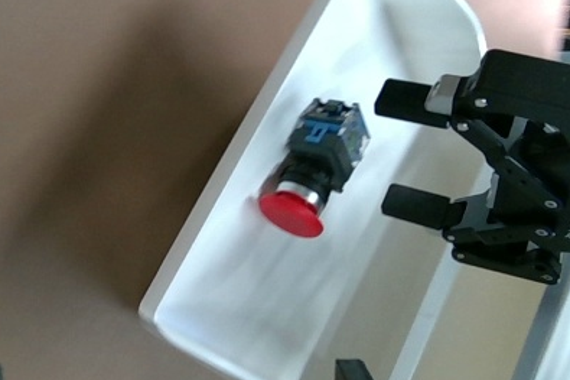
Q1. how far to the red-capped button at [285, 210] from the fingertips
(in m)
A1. approx. 0.158 m

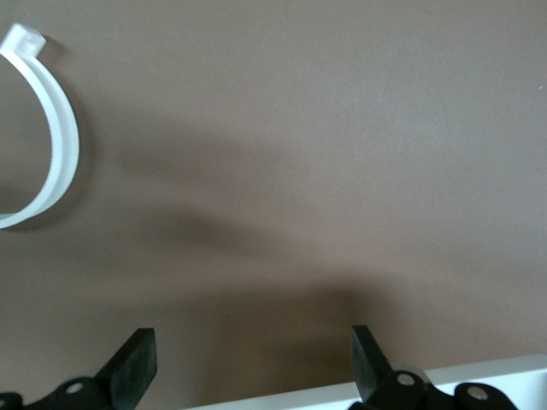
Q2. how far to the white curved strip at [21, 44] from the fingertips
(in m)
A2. approx. 0.268 m

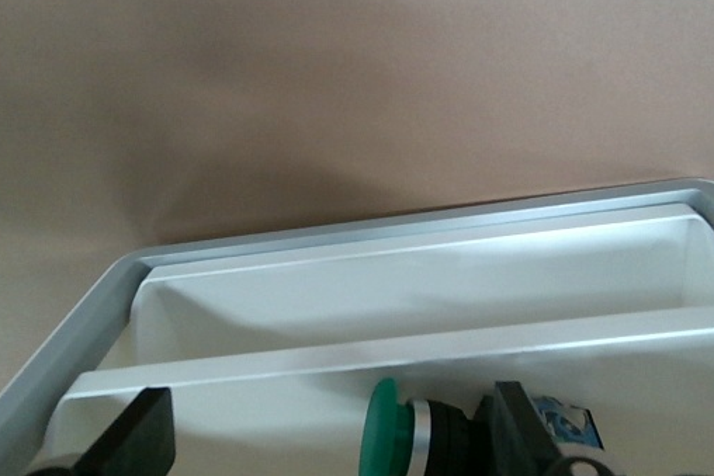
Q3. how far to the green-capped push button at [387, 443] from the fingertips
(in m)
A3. approx. 0.023 m

